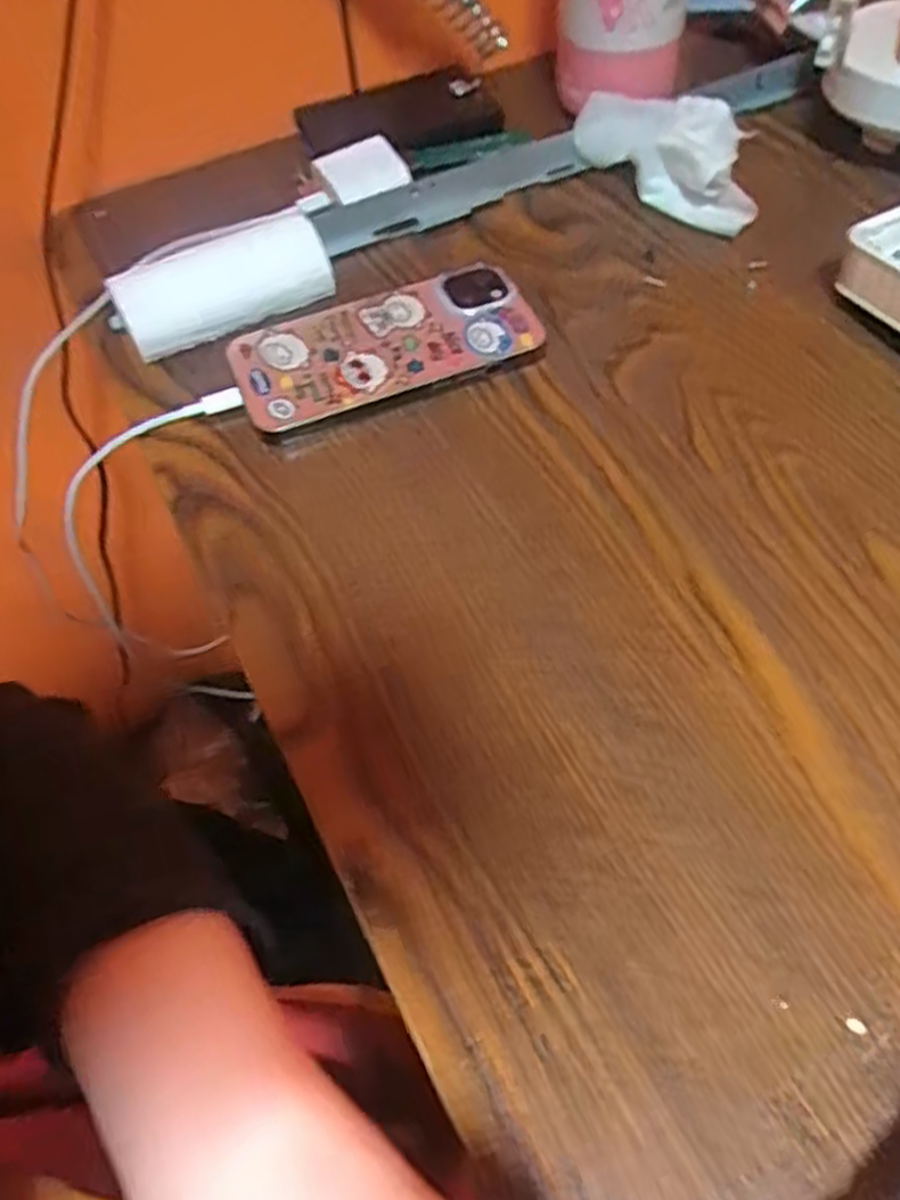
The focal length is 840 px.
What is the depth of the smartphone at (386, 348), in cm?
39.6
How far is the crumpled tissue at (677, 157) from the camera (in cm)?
44.4
